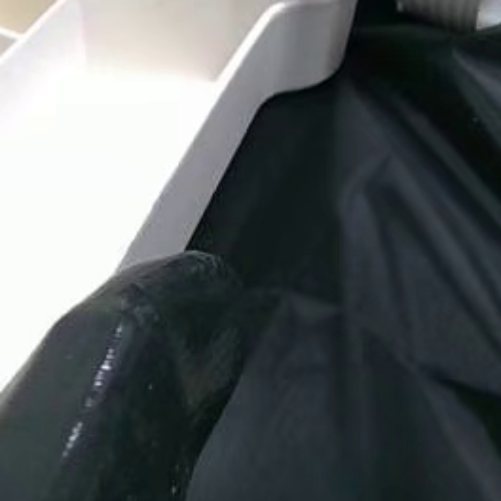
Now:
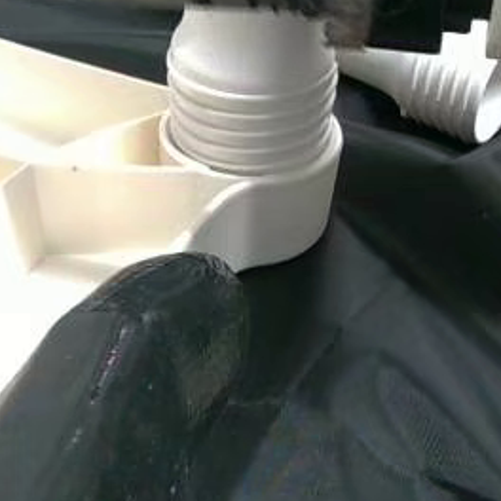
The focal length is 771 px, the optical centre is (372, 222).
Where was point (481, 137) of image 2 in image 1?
[481, 28]
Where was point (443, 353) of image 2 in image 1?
[443, 248]
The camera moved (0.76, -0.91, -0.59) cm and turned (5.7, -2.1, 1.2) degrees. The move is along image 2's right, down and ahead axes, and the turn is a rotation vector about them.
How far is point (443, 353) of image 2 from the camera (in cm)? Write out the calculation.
Match in image 1: (443, 248)
Lens distortion: small
With the camera's turn undone = (443, 248) rotated by (-5.7, 2.1, -1.2) degrees = (474, 324)
Parallax in x = 474 - 443 = 31 px
Pixels from centre = 474 - 372 = 102 px
Depth = (focal length * move right - pixels from centre * move ahead) / parallax = (771 * 0.76 - 102 * (-0.59)) / 31 = (585.96 - (-60.18)) / 31 = 646.14 / 31 = 20.8 cm
